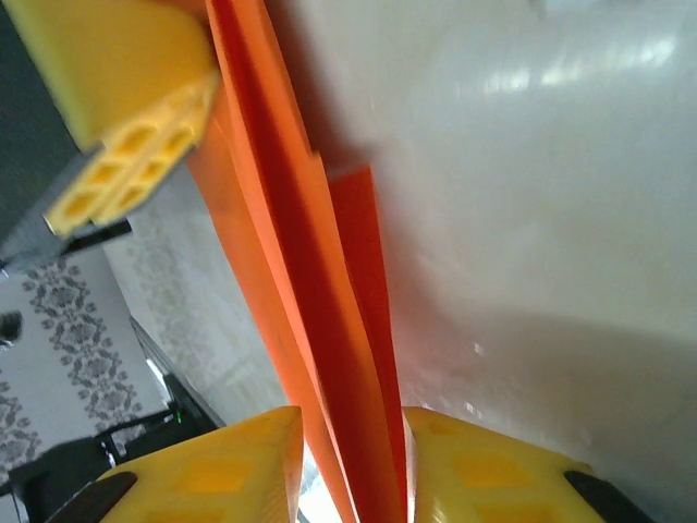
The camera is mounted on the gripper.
What's the distance from my viewpoint to point 167,379?
Around 48.1 centimetres
What's the distance from my viewpoint to the folded layers @ 327,316?
Around 9.3 centimetres
What's the distance from my viewpoint to point 329,350?
Around 9.5 centimetres
What's the distance from my viewpoint to point 179,497?
Around 5.8 centimetres
What's the distance from my viewpoint to point 300,68?
Around 8.4 centimetres
